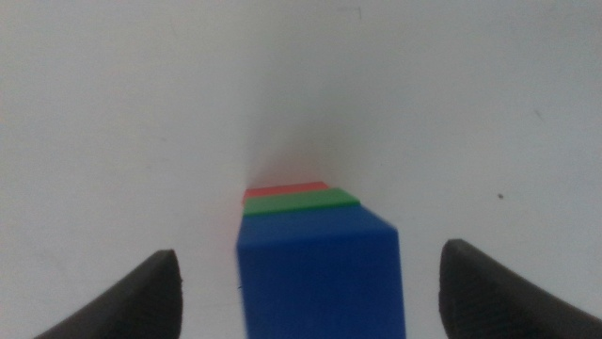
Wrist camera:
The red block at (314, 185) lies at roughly 256 millimeters from the camera.
